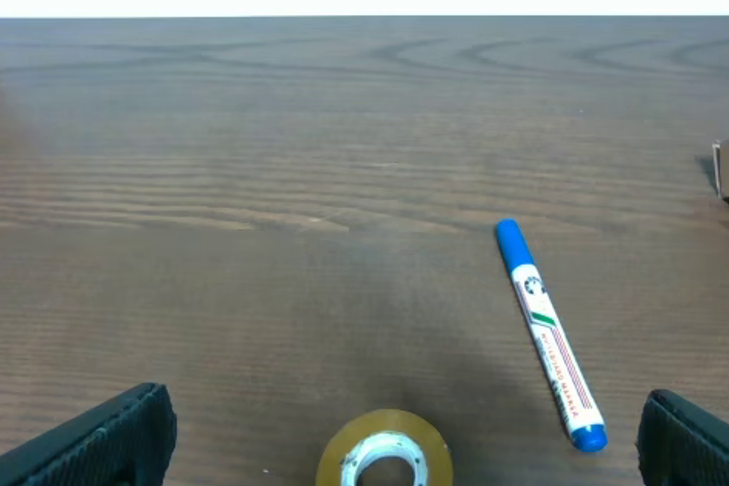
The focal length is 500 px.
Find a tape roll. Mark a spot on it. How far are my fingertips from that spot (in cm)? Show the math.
Where the fingertips would meet: at (397, 415), depth ≈ 9.5 cm
Tape roll: at (389, 434), depth ≈ 21.5 cm
Forward = object depth − fingertip depth = 21.5 − 9.5 = 12.0 cm
Right of the fingertips ≈ -0.4 cm
Down from the fingertips ≈ 5.1 cm
Total distance = √(forward² + right² + down²) = √(12.0² + (-0.4)² + 5.1²) = 13.0 cm
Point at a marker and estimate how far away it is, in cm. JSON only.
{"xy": [571, 389], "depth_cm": 23.1}
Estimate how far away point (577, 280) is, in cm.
29.4
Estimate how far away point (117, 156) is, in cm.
38.9
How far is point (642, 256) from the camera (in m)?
0.306
